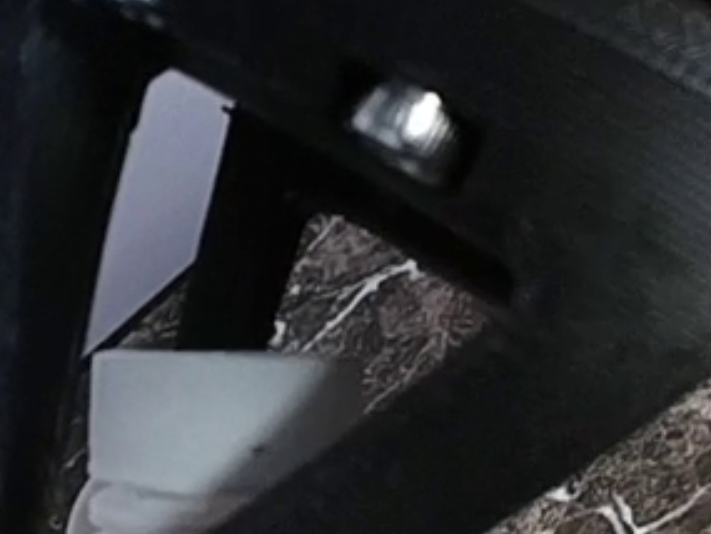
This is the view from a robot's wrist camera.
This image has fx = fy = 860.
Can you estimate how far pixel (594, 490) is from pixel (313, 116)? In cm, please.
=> 40.5 centimetres
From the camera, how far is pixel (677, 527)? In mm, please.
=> 387 millimetres
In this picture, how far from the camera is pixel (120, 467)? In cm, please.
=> 7.9 centimetres
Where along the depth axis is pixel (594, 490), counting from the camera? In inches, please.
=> 16.4 inches
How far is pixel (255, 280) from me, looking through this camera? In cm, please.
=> 11.3 centimetres
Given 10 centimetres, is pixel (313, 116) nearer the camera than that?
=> Yes
